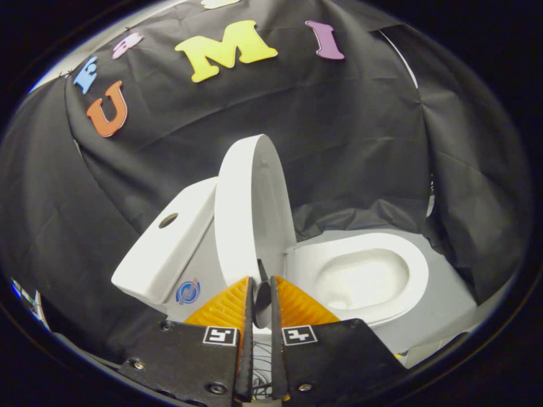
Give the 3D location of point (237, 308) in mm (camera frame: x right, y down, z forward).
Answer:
(-19, 73, 91)

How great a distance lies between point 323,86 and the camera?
2.073 feet

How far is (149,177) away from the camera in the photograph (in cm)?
78.8

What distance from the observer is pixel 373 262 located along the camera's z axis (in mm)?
476

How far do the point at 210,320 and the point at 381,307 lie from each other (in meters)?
0.43

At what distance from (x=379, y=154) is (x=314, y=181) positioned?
40.4 cm

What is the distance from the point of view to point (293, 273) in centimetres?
47.8

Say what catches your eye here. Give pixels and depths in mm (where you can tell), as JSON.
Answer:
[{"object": "blue sticker", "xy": [188, 293]}, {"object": "white tank", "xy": [168, 243]}, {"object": "pale grey floor", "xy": [439, 316]}, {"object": "white toilet lid", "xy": [250, 215]}, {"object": "black cloth wall", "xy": [349, 141], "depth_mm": 817}]

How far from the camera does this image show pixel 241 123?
0.73m

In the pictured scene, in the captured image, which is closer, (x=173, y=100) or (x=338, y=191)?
(x=173, y=100)

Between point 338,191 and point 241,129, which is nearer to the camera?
point 241,129

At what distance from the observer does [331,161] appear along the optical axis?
897mm

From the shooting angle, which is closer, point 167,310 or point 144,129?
point 167,310

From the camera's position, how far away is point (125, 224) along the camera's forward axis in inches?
34.67

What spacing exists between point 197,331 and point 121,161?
3.419ft

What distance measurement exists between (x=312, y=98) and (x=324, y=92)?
70mm

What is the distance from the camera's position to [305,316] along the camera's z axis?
8.2 centimetres

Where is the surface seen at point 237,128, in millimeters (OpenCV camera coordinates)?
(-147, -389, 744)
